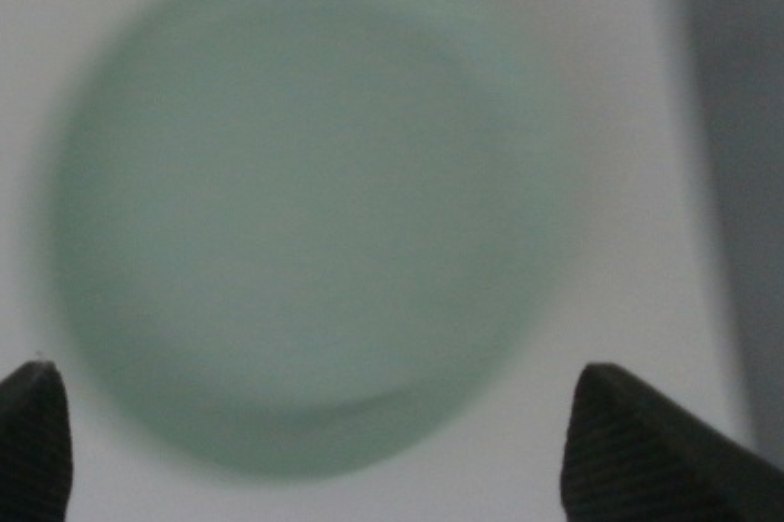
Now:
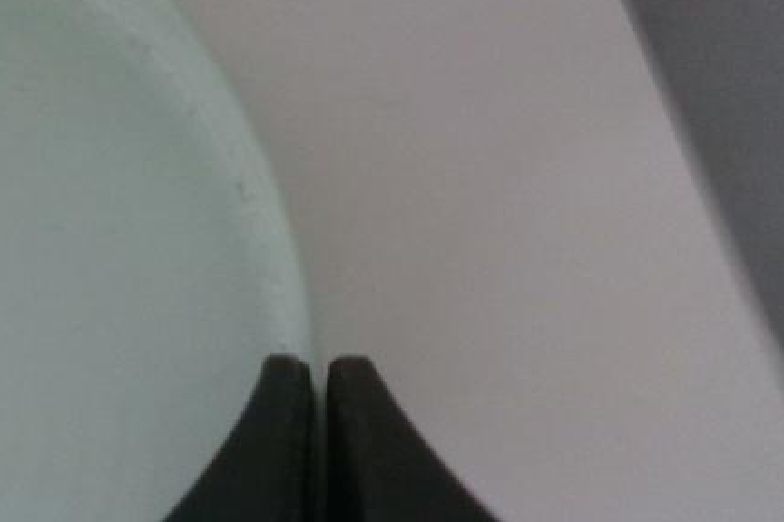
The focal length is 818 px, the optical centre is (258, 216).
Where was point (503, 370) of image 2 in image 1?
[574, 248]
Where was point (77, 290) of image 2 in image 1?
[357, 171]
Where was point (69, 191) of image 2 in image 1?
[361, 118]
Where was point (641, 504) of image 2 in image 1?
[633, 324]
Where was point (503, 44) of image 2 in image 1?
[599, 84]
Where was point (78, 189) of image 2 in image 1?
[366, 118]
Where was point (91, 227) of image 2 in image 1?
[371, 139]
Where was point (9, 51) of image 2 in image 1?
[338, 39]
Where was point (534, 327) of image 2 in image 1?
[593, 228]
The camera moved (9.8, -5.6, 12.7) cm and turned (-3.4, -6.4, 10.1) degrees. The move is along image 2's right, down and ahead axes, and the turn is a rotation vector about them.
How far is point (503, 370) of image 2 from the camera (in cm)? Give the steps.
In image 1: (574, 248)
Lens distortion: small
Corrected for the turn = (574, 248) rotated by (3.4, 6.4, -10.1) degrees = (681, 133)
Disparity in y = 133 − 370 = -237 px
Pixels from centre = 133 − 216 = -83 px
Depth = (focal length × move down − pixels from centre × move ahead) ÷ disparity = (818 × (-5.6) − (-83) × 12.7) ÷ (-237) = (-4580.8 − (-1054.1)) ÷ (-237) = -3526.7 ÷ (-237) = 14.9 cm
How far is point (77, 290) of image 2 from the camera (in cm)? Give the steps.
In image 1: (357, 171)
Lens distortion: small
Corrected for the turn = (357, 171) rotated by (3.4, 6.4, -10.1) degrees = (438, 96)
Disparity in x = 438 − 77 = 361 px
Pixels from centre = 438 − 258 = 180 px
Depth = (focal length × move right − pixels from centre × move ahead) ÷ disparity = (818 × 9.8 − 180 × 12.7) ÷ 361 = (8016.4 − 2286) ÷ 361 = 5730.4 ÷ 361 = 15.9 cm
